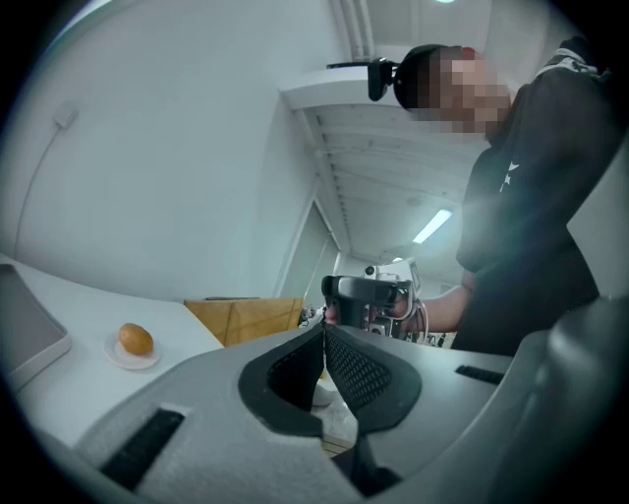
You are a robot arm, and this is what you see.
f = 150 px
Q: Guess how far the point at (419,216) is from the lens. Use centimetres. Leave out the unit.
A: 237
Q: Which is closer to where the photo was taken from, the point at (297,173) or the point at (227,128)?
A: point at (227,128)
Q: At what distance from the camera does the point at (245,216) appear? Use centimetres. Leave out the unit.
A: 107
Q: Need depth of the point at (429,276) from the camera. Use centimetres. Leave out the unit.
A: 443
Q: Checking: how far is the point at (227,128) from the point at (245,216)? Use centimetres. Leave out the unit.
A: 62
